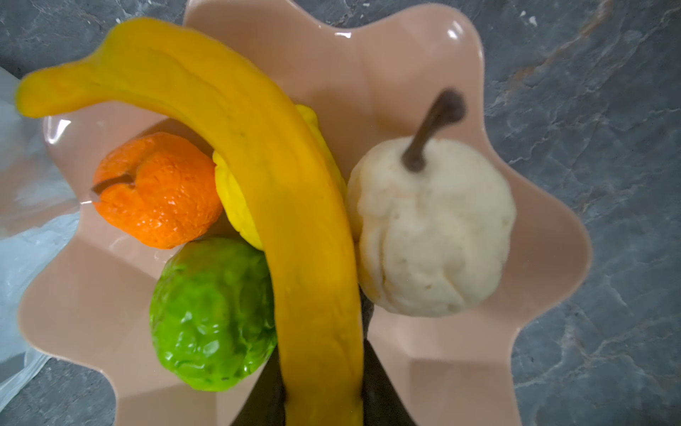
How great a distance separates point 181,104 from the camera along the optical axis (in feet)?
0.241

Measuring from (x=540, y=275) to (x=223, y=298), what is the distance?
0.450ft

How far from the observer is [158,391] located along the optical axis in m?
0.141

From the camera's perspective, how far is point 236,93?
0.070 metres

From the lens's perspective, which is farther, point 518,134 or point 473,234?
point 518,134

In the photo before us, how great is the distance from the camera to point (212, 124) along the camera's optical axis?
72 mm

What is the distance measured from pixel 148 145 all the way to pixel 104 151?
0.117 ft

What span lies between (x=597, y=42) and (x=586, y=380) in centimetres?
20.6

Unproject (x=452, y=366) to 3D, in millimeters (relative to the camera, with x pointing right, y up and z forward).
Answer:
(68, -78, 129)

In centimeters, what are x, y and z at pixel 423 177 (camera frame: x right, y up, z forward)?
(2.9, 1.0, 7.3)

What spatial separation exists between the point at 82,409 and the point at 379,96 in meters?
0.323

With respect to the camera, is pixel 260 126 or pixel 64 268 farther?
pixel 64 268

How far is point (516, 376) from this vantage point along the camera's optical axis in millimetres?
166

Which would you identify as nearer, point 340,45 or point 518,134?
point 340,45

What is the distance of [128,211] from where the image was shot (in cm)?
10.6

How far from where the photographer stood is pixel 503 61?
15.4 cm

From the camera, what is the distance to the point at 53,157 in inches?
4.55
